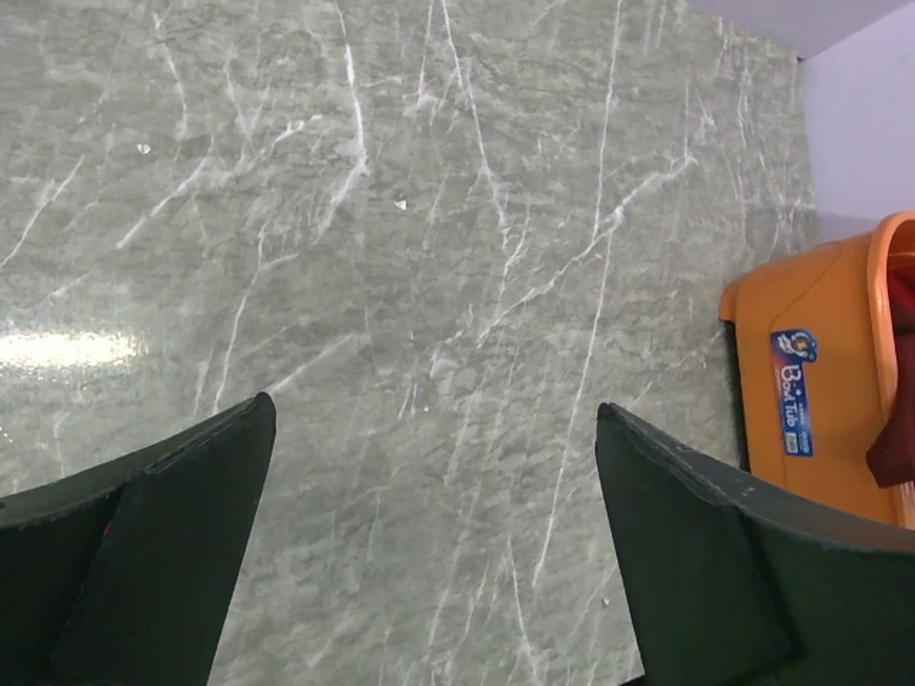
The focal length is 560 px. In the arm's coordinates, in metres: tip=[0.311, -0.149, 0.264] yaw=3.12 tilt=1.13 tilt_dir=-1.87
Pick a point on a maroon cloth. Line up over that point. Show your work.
Maroon cloth: pixel (891, 456)
Going straight down, the gripper lands at: (254, 427)
Error right in the image ≈ 0.437 m
Error up in the image ≈ -0.015 m
Image right, in the arm's axes = (cos(yaw), sin(yaw)) = (cos(3.12), sin(3.12)) = (-1.000, 0.022)
Image up, in the arm's axes = (-sin(yaw), cos(yaw)) = (-0.022, -1.000)
Move = error right × image right + error up × image up = 0.437 × (-1.000, 0.022) + (-0.015) × (-0.022, -1.000) = (-0.437, 0.025) m
Goal = tip + move = (0.311, -0.149) + (-0.437, 0.025) = (-0.126, -0.124) m
Distance to move = √((-0.437)² + 0.025²) = 0.438 m
Lined up already (within 0.02 m)? 0.438 ≥ 0.02, so no
